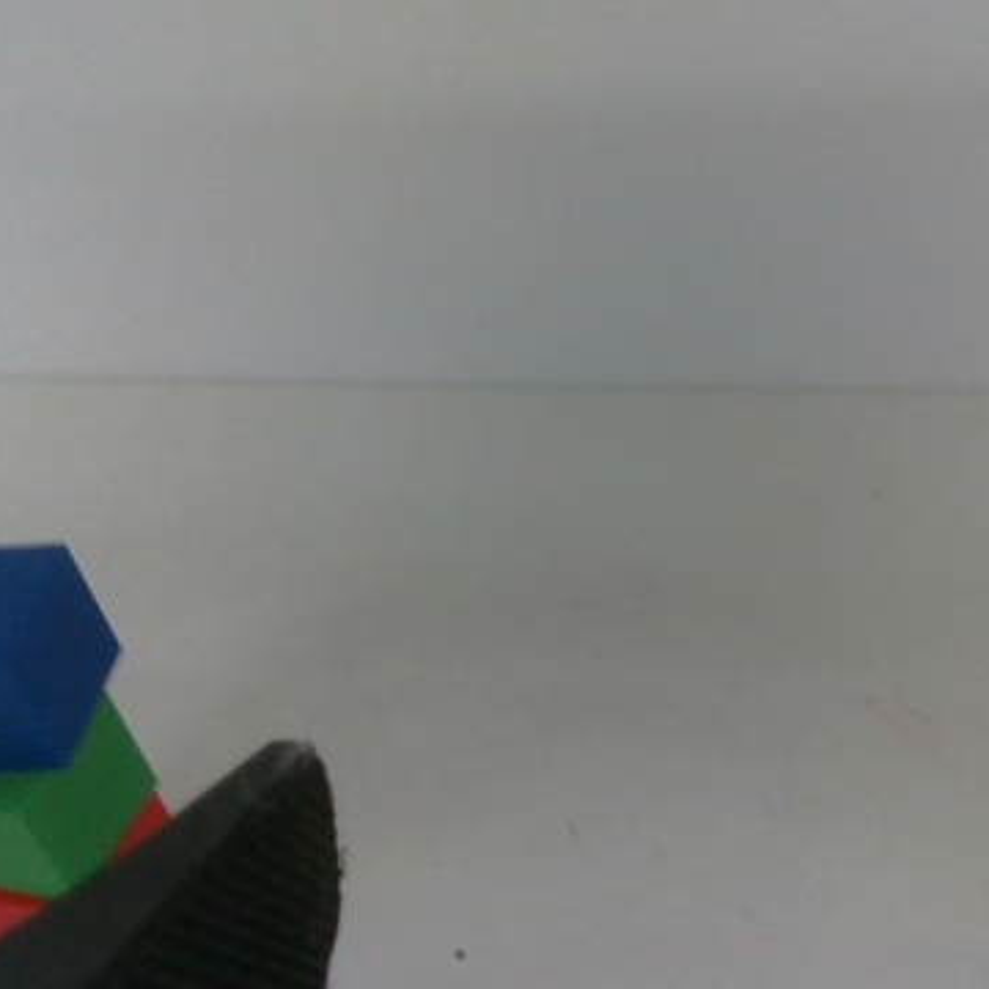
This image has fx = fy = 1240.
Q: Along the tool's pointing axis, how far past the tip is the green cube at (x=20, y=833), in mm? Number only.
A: 215
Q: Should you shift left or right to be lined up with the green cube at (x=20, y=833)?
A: left
